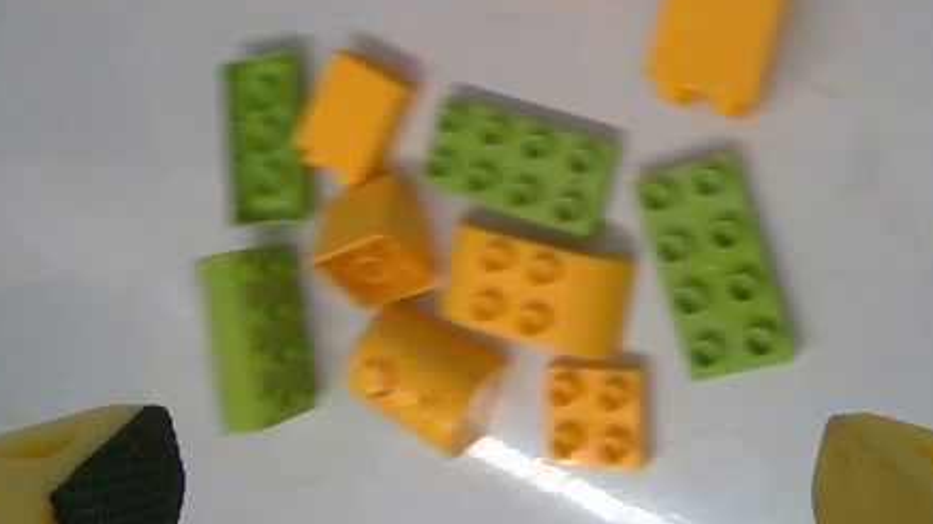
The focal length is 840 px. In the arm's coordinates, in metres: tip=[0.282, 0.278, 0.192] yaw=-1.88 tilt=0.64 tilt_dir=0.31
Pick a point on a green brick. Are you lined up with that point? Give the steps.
Green brick: pixel (696, 204)
Going straight down, the gripper lands at: (717, 283)
Gap right in the image ≈ -0.006 m
Gap up in the image ≈ 0.023 m
Image right, in the arm's axes = (cos(yaw), sin(yaw)) = (cos(-1.88), sin(-1.88)) = (-0.304, -0.953)
Image up, in the arm's axes = (-sin(yaw), cos(yaw)) = (0.953, -0.304)
Move = gap right * image right + gap up * image up = -0.006 * (-0.304, -0.953) + 0.023 * (0.953, -0.304) = (0.024, -0.001) m
New position = tip + move = (0.282, 0.278) + (0.024, -0.001) = (0.306, 0.277) m
Length of the move = sqrt(0.024^2 + (-0.001)^2) = 0.024 m
Lined up (within 0.02 m)? 0.024 >= 0.02, so no
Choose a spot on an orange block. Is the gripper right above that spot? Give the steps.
Orange block: pixel (722, 11)
Going straight down, the gripper lands at: (717, 283)
Gap right in the image ≈ 0.005 m
Gap up in the image ≈ 0.076 m
Image right, in the arm's axes = (cos(yaw), sin(yaw)) = (cos(-1.88), sin(-1.88)) = (-0.304, -0.953)
Image up, in the arm's axes = (-sin(yaw), cos(yaw)) = (0.953, -0.304)
Move = gap right * image right + gap up * image up = 0.005 * (-0.304, -0.953) + 0.076 * (0.953, -0.304) = (0.071, -0.028) m
New position = tip + move = (0.282, 0.278) + (0.071, -0.028) = (0.353, 0.250) m
Length of the move = sqrt(0.071^2 + (-0.028)^2) = 0.076 m
Lined up (within 0.02 m)? 0.076 >= 0.02, so no
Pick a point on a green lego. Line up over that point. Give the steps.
Green lego: pixel (255, 311)
Going straight down, the gripper lands at: (717, 283)
Gap right in the image ≈ -0.157 m
Gap up in the image ≈ -0.018 m
Image right, in the arm's axes = (cos(yaw), sin(yaw)) = (cos(-1.88), sin(-1.88)) = (-0.304, -0.953)
Image up, in the arm's axes = (-sin(yaw), cos(yaw)) = (0.953, -0.304)
Move = gap right * image right + gap up * image up = -0.157 * (-0.304, -0.953) + (-0.018) * (0.953, -0.304) = (0.031, 0.155) m
New position = tip + move = (0.282, 0.278) + (0.031, 0.155) = (0.313, 0.433) m
Length of the move = sqrt(0.031^2 + 0.155^2) = 0.158 m
Already lined up (within 0.02 m)? 0.158 >= 0.02, so no
